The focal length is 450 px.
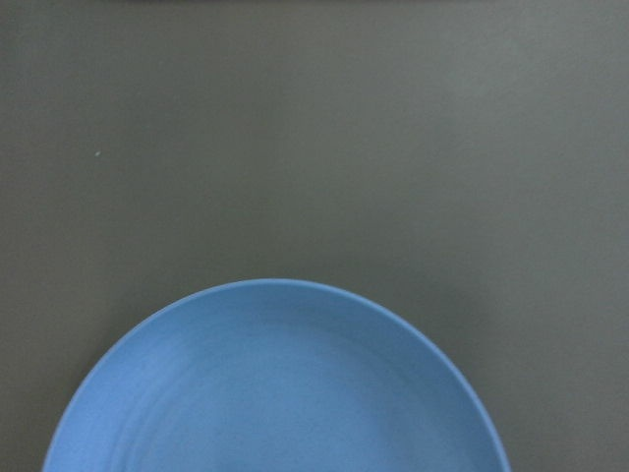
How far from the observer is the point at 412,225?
264 millimetres

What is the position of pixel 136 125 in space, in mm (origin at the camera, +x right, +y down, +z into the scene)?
(-115, -70, 291)

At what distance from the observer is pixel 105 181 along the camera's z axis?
0.287 metres

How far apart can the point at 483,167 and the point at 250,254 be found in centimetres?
14.6

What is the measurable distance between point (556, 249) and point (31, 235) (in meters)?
0.314

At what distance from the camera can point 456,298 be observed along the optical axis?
10.02 inches

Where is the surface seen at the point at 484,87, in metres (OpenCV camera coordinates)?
(0.102, -0.089, 0.274)

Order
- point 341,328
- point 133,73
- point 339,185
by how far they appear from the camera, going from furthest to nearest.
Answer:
point 133,73 → point 339,185 → point 341,328

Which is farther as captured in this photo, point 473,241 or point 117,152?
point 117,152

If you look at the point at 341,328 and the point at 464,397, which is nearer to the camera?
the point at 464,397

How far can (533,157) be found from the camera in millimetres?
264

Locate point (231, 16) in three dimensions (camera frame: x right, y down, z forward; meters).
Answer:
(-0.055, -0.144, 0.299)

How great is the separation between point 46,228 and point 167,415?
0.459 ft

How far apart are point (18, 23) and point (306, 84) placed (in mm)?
210

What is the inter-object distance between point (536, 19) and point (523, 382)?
0.708 ft

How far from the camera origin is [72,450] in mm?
235

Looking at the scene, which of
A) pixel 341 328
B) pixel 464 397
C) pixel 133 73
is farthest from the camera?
pixel 133 73

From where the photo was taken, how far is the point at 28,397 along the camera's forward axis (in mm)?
267

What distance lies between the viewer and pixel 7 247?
0.285 metres

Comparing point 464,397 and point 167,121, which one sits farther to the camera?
point 167,121

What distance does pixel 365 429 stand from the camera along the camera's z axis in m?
0.242

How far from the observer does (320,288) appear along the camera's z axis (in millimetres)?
241

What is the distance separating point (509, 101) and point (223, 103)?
0.175 metres
